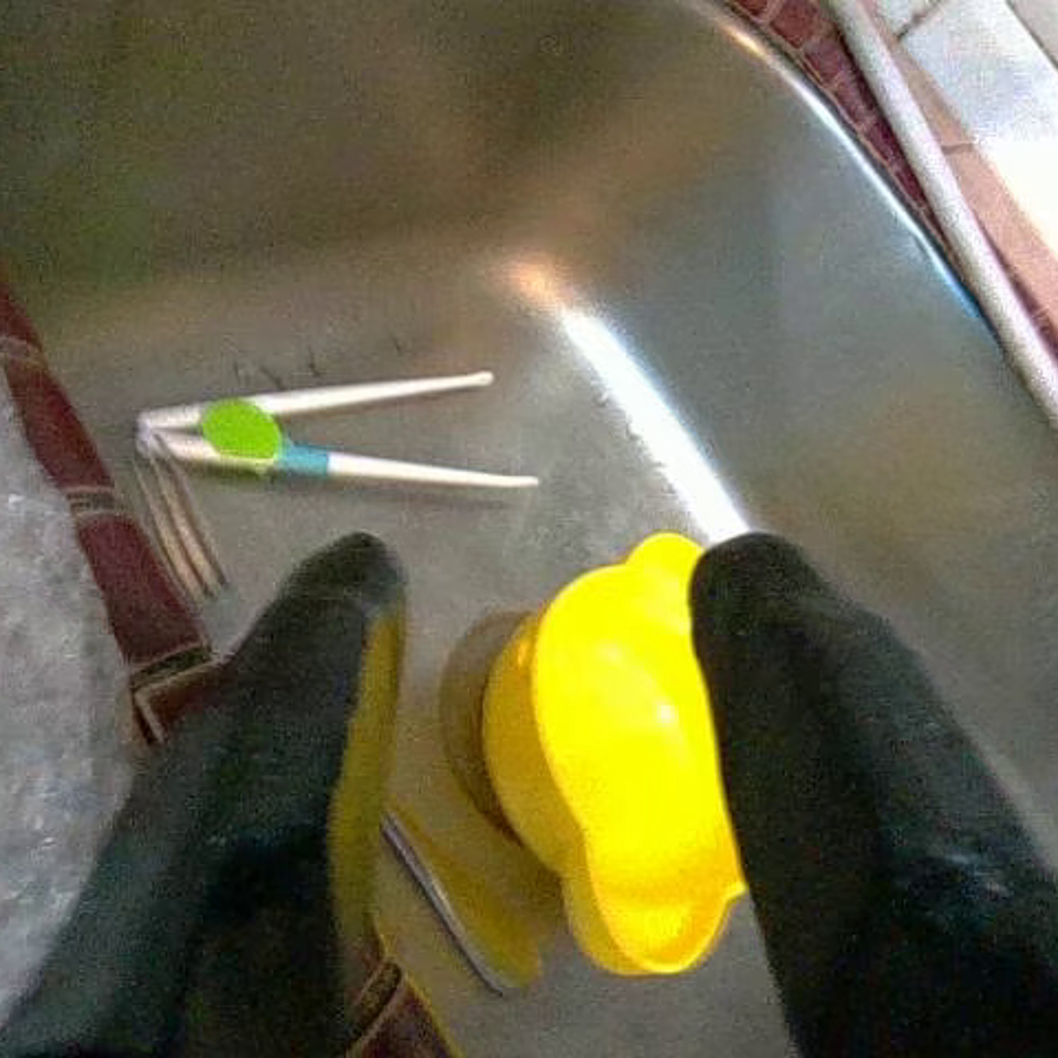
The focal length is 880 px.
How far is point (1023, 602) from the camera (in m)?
0.328
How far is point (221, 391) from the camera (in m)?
0.305
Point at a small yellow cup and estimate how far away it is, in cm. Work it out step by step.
Position in the image: (596, 717)
Edge pixels: (582, 576), (634, 973)
Apparent size = √((634 − 582)² + (973 − 576)²) = 400 px
True size ≈ 11.9 cm
Depth = focal length × true size / apparent size = 880 × 11.9 / 400 = 26.2 cm
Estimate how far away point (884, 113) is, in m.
0.312
